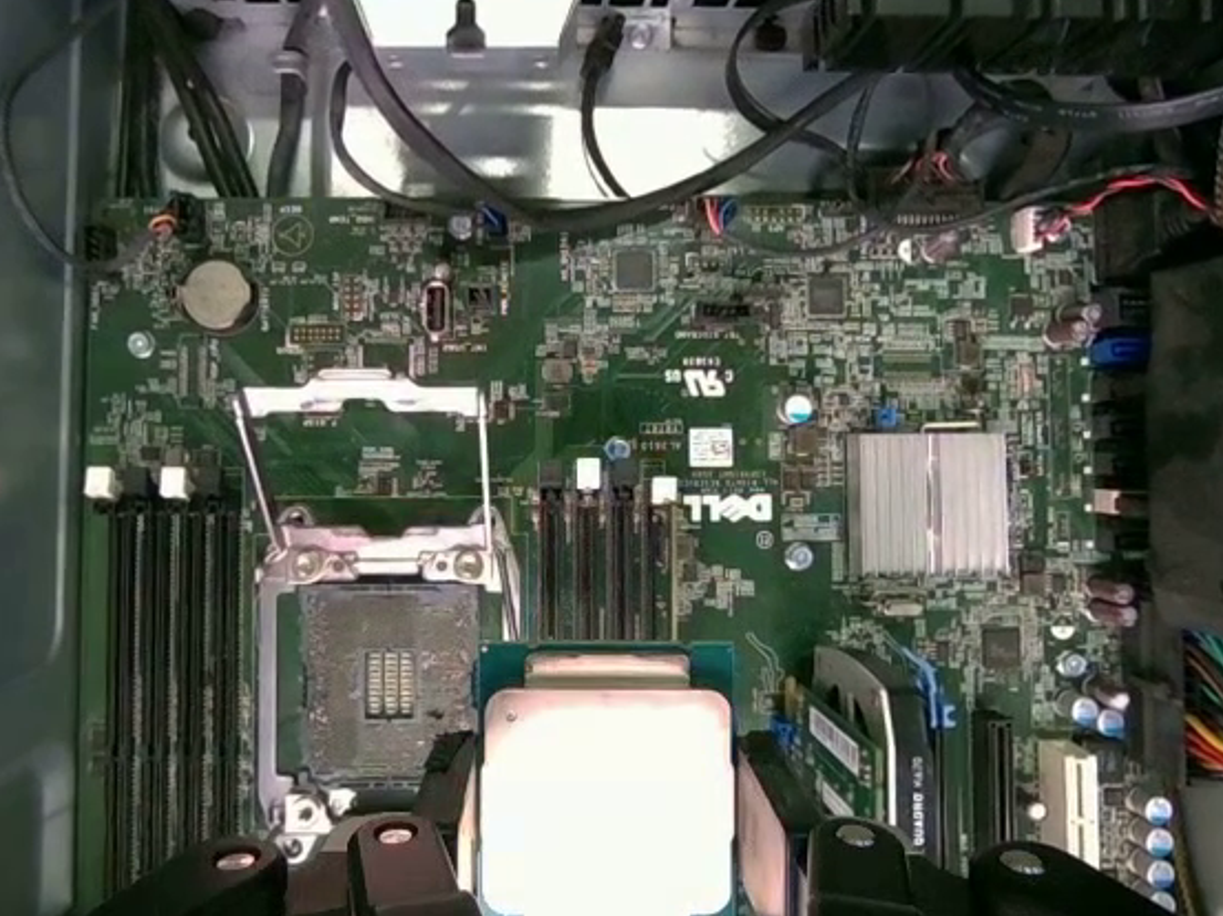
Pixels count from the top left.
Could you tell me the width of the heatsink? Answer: Side to side, the width of the heatsink is about 4.6 cm.
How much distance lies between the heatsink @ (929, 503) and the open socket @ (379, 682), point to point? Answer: From the heatsink to the open socket it is 16.9 cm.
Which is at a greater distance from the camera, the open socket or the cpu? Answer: Comparing how far the open socket and the cpu are from the camera, the farther is the open socket.
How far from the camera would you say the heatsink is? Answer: From the lens, the heatsink is about 25.6 cm away.
